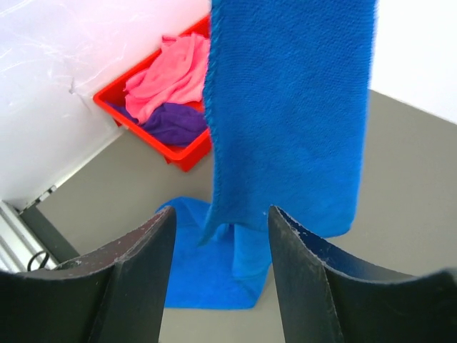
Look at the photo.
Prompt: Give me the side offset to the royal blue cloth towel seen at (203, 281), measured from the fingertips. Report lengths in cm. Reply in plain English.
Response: Estimate: 3.8 cm to the left.

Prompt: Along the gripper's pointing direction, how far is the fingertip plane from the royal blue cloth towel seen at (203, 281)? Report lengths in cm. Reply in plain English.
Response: 8.3 cm or so.

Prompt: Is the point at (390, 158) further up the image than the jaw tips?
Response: Yes.

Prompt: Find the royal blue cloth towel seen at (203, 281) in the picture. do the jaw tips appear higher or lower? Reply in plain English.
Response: The jaw tips are higher in the picture.

